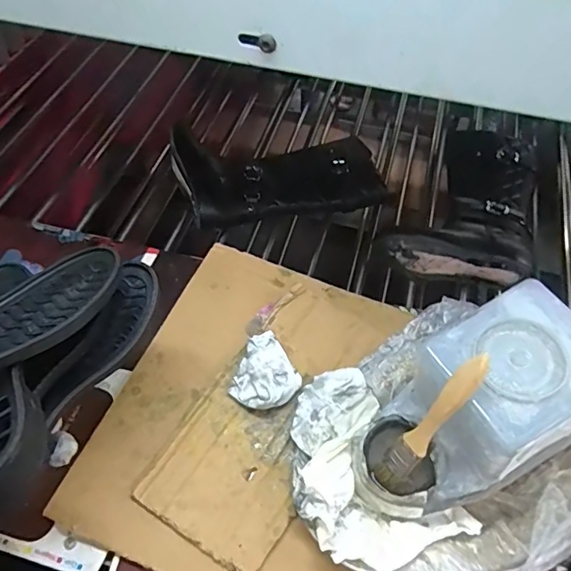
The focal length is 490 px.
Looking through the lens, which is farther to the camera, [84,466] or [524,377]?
[84,466]

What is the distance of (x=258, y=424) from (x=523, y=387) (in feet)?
0.751

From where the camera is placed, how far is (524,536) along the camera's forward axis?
1.298 ft

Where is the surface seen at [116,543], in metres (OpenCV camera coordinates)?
(-0.137, 0.210, 0.402)

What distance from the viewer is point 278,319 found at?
0.515 m

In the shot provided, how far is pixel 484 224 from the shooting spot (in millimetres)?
625

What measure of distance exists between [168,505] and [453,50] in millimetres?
405

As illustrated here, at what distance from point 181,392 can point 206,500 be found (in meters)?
0.103

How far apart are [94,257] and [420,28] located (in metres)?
0.277

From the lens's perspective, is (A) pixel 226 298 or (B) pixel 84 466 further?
(A) pixel 226 298

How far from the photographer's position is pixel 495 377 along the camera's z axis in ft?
1.144

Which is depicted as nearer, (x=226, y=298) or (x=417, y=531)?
(x=417, y=531)

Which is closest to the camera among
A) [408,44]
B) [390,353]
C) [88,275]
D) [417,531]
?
[408,44]

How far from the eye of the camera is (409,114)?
4.021 feet

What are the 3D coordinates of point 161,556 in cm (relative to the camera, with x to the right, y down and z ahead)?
(-9.9, 21.6, 39.5)

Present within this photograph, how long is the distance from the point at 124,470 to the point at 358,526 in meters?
0.203

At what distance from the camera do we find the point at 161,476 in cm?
42.3

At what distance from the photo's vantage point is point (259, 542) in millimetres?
401

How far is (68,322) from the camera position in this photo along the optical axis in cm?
32.2

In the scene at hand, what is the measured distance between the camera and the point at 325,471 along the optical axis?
414 millimetres

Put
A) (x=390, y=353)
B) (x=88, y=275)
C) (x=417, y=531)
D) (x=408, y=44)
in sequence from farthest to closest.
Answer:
(x=390, y=353)
(x=417, y=531)
(x=88, y=275)
(x=408, y=44)

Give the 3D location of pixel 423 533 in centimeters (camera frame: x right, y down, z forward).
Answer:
(11.2, 20.0, 39.9)

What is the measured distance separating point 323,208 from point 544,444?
1.344 ft
